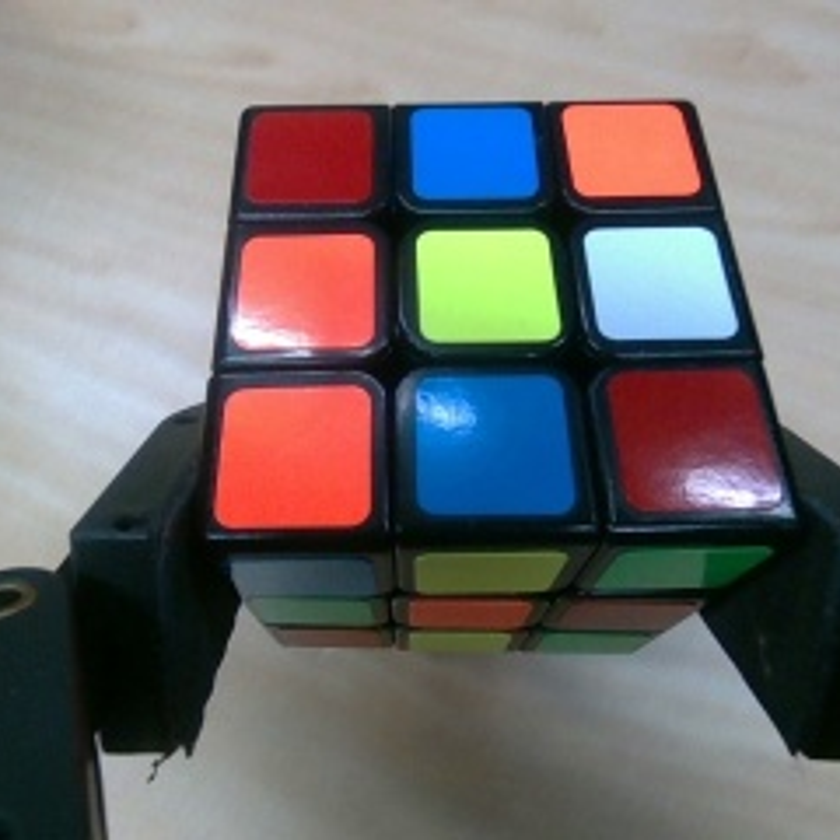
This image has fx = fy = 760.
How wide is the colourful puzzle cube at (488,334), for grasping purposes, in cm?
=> 5.0 centimetres.
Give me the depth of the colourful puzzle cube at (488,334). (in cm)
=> 7.0 centimetres.
